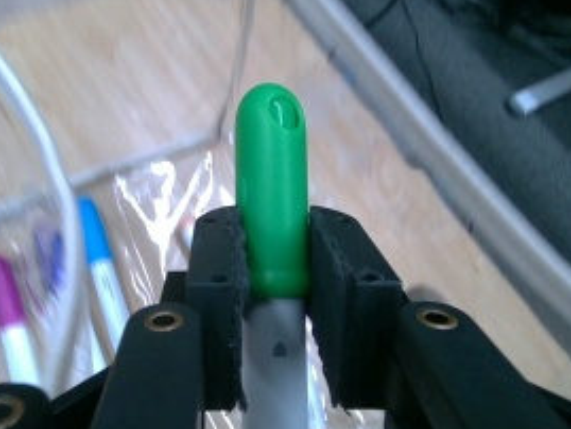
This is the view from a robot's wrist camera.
distance between the green-capped marker at (272,185) and pixel (533,285) (meters) = 0.07
pixel (113,230) depth from viewpoint (meters) = 0.30
camera-nearest of pixel (374,224) and the green-capped marker at (272,185) = green-capped marker at (272,185)
depth to pixel (24,304) (meters) = 0.26
nearest pick (pixel (499,158), pixel (325,13)) = pixel (325,13)
point-to-point distance pixel (325,13)–pixel (364,107) (meters) = 0.29
pixel (364,107) observed depth (meters) = 0.42
distance pixel (113,230) to pixel (24,304) (meters) = 0.07
